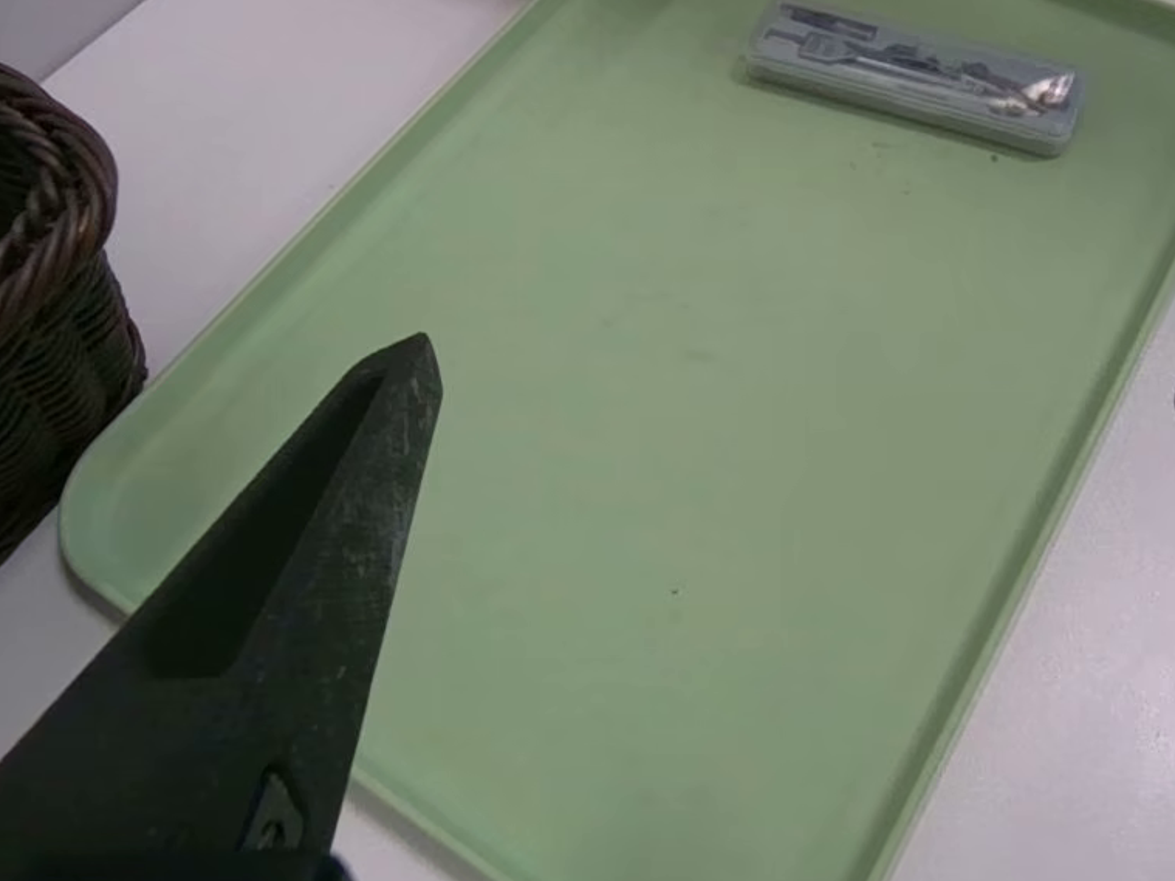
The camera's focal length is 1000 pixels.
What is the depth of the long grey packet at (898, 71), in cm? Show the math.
Actual size ≈ 12.4 cm
Opposite edges: (754, 35), (1077, 116)
Apparent size = √((1077 - 754)² + (116 - 35)²) = 333 px
Distance = focal length × actual size / apparent size = 1000 × 12.4 / 333 = 37.2 cm
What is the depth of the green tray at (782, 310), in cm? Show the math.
Actual size ≈ 27.1 cm
Opposite edges: (331, 203), (1043, 550)
Apparent size = √((1043 - 331)² + (550 - 203)²) = 792 px
Distance = focal length × actual size / apparent size = 1000 × 27.1 / 792 = 34.2 cm
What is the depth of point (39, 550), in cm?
31.1
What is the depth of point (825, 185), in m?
0.363
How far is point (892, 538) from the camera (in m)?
0.297
